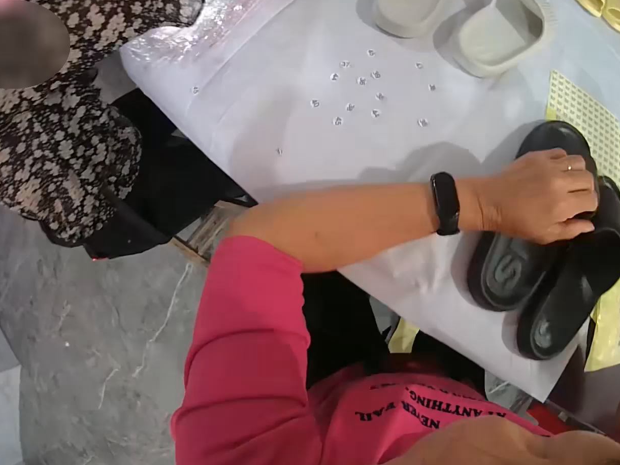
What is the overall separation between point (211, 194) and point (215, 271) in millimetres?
374

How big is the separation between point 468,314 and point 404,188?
0.16 m

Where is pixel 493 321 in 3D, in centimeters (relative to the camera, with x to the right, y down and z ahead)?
(20.2, 10.5, 29.8)

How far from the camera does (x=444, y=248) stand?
309mm

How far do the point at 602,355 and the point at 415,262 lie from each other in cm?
33.9

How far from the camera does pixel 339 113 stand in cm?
32.7

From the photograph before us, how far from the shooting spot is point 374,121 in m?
0.32

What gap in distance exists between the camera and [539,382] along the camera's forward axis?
11.33 inches

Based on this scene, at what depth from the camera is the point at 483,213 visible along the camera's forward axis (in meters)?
0.25

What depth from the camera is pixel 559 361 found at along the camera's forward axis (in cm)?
28.7

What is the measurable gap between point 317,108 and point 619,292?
1.635ft

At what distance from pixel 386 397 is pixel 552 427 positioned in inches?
12.30

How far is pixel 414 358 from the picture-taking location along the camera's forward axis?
1.478 ft

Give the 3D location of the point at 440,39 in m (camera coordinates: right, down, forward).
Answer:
(0.161, -0.256, 0.328)

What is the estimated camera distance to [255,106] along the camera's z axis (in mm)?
333

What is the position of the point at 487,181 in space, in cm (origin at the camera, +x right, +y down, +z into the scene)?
(15.7, -4.5, 24.3)

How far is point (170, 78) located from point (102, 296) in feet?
4.22

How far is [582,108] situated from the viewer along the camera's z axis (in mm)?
312
